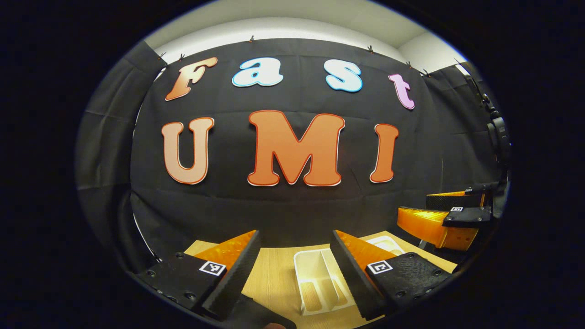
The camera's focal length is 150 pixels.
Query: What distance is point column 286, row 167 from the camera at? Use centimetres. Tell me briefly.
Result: Point column 286, row 167 sits 56.0 cm from the camera.
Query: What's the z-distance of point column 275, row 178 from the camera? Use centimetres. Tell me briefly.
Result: Relative to the camera, point column 275, row 178 sits at a depth of 56.5 cm.
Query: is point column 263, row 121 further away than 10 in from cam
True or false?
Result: True
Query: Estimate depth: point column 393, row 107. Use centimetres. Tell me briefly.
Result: The distance from the camera to point column 393, row 107 is 54.8 cm.
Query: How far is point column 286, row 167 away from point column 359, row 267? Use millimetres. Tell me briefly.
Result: Measured in 3D, the distance from point column 286, row 167 to point column 359, row 267 is 506 mm.
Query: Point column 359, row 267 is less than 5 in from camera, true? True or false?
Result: True
